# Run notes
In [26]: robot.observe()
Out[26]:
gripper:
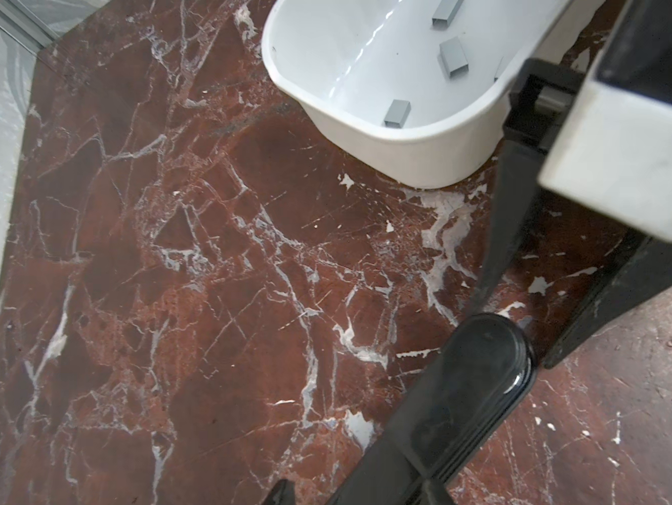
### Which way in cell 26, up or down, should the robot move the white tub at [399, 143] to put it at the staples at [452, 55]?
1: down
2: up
2

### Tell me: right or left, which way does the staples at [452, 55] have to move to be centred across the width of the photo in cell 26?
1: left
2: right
1

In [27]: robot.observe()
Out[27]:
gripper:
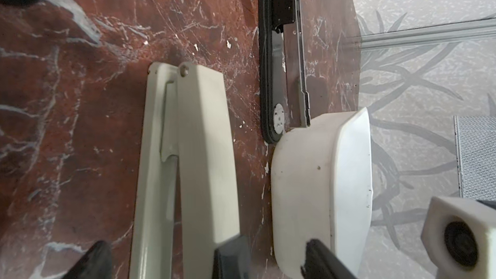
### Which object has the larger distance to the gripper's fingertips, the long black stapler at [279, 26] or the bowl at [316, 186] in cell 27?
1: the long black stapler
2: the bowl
1

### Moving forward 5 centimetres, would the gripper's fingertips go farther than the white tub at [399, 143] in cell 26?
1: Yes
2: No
2

